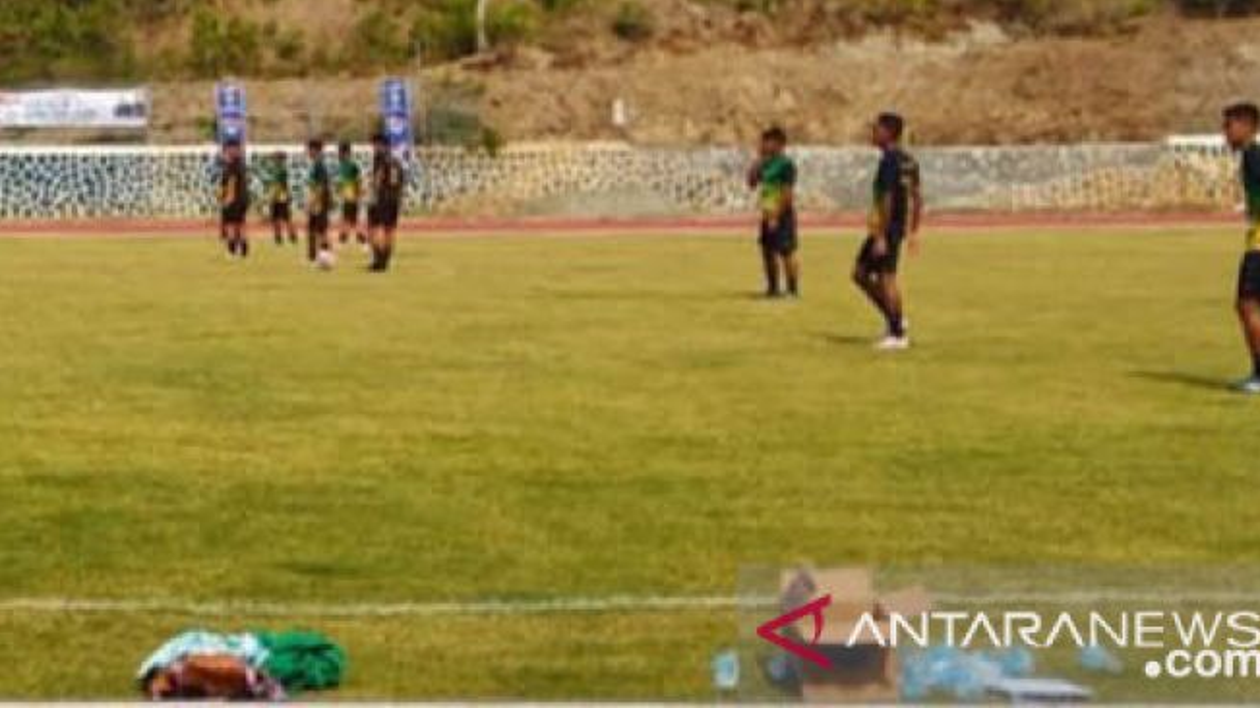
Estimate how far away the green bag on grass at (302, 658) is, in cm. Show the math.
Opposite edges: (263, 662), (347, 661)
True size ≈ 26.5 cm
Size in pixels = √((347 − 263)² + (662 − 661)²) = 84 px
Focal length ≈ 3060 px
Distance = focal length × true size ÷ size in pixels = 3060 × 26.5 ÷ 84 = 965.4 cm
